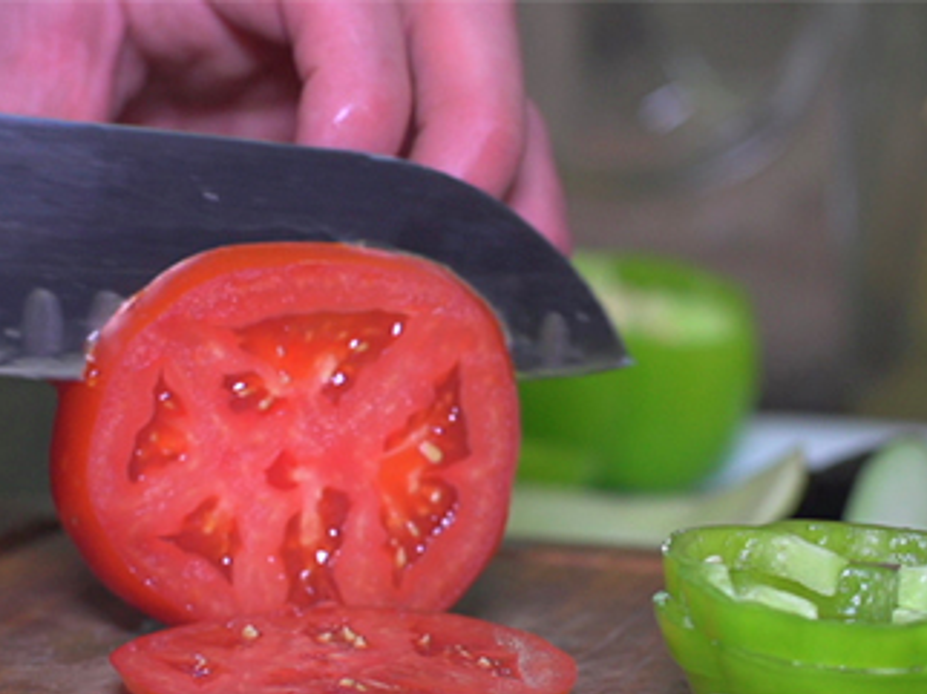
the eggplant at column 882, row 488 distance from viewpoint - 58.2 cm
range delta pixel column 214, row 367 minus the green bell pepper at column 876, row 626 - 7.0 cm
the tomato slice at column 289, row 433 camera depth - 50.9 cm
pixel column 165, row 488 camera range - 50.4 cm
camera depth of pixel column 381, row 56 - 55.1 cm
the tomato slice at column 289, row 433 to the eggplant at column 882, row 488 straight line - 14.6 cm
